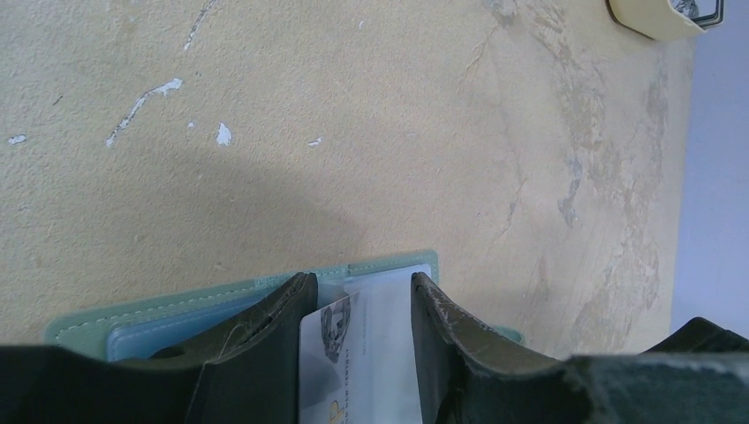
**Question:** Which direction, left or right, aligns the end effector with the holder at (132, 322)?
**Answer:** left

**Question:** What's the range from the camera to the pale blue-white credit card at (371, 353), in inches? No need to be exact.
**Answer:** 7

